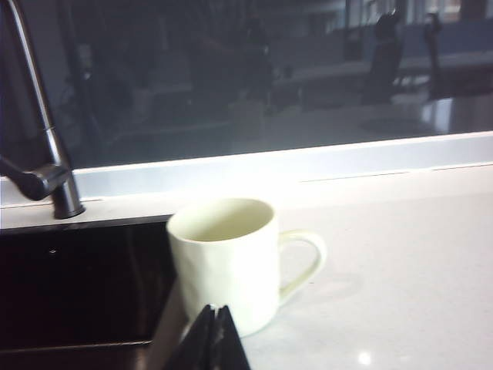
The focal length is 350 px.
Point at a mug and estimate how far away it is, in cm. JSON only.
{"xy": [226, 242], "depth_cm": 24.6}
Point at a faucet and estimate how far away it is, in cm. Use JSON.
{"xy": [51, 179], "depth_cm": 51.6}
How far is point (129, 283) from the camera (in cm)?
39.9
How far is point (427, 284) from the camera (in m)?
0.325
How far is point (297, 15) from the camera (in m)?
0.555
